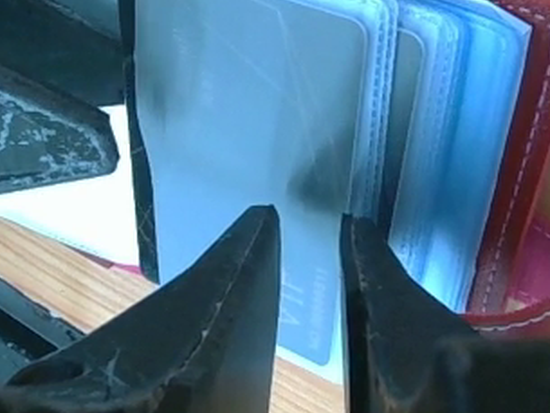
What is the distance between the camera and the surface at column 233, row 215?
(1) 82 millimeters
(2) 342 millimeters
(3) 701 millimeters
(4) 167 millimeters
4
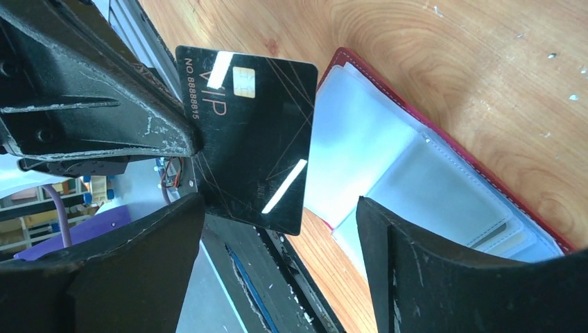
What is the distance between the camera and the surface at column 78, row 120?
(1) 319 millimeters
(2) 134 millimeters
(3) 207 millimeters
2
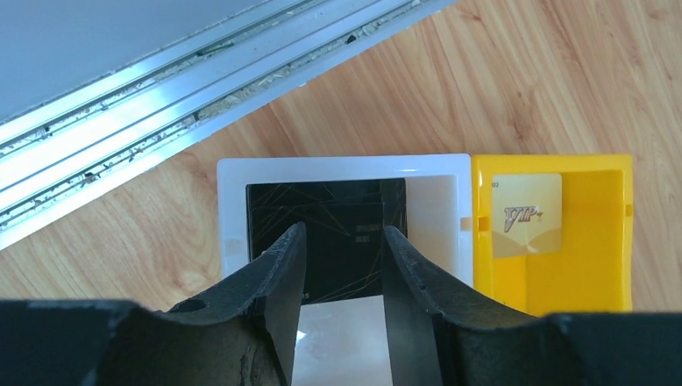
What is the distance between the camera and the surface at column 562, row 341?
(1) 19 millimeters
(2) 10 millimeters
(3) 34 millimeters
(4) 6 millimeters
3
